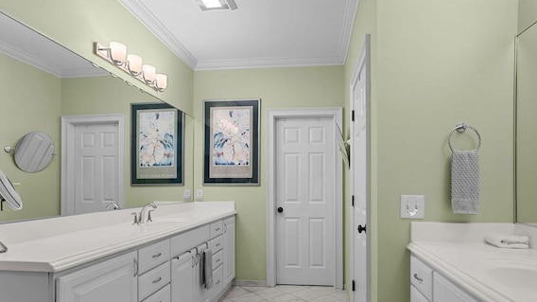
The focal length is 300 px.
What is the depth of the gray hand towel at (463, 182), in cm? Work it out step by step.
Endpoints: (465, 150), (464, 214)
Actual size: about 31.6 cm
Size in pixels = sqrt((465 - 464)^2 + (214 - 150)^2) = 64 px
Depth = focal length * actual size / size in pixels = 300 * 31.6 / 64 = 148.1 cm
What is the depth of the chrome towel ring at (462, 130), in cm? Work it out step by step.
Endpoints: (447, 138), (481, 138)
Actual size: about 17.4 cm
Size in pixels = 481 - 447 = 34 px
Depth = focal length * actual size / size in pixels = 300 * 17.4 / 34 = 153.5 cm
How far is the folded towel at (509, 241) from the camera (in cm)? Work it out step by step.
Endpoints: (484, 240), (529, 242)
Actual size: about 21.2 cm
Size in pixels = sqrt((529 - 484)^2 + (242 - 240)^2) = 45 px
Depth = focal length * actual size / size in pixels = 300 * 21.2 / 45 = 141.3 cm
